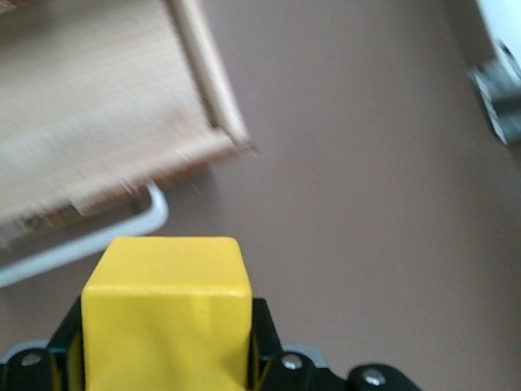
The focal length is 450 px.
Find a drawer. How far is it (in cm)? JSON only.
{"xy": [76, 98], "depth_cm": 39.2}
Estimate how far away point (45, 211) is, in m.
0.344
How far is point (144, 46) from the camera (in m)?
0.397
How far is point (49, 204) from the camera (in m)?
0.351
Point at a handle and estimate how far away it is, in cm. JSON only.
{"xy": [153, 218], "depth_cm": 37.9}
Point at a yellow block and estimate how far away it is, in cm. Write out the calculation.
Location: (167, 302)
Edges: (83, 336), (249, 336)
Apparent span = 249 - 83 = 166 px
Actual span ≈ 4.9 cm
Depth = focal length × actual span / apparent span = 450 × 4.9 / 166 = 13.3 cm
